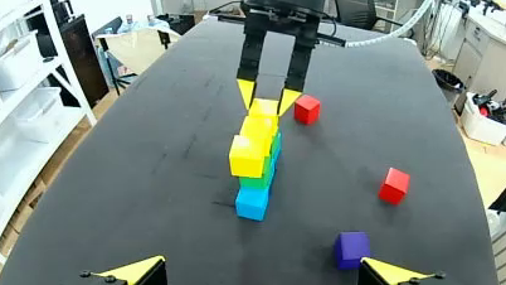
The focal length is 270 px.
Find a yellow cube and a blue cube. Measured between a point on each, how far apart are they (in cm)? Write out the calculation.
Yellow cube: at (244, 151), depth ~ 25.2 cm
Blue cube: at (253, 199), depth ~ 28.5 cm
Difference in the image plane ~ 5.1 cm
Depth difference = 28.5 - 25.2 = 3.3 cm
Straight-line distance = sqrt(difference in the image plane**2 + depth difference**2) = sqrt(5.1**2 + 3.3**2) = 6.1 cm
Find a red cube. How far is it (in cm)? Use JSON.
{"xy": [393, 191], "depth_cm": 29.8}
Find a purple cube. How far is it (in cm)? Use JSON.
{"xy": [351, 247], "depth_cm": 24.7}
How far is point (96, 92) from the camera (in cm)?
173.6
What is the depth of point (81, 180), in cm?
34.0
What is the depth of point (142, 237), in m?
0.286
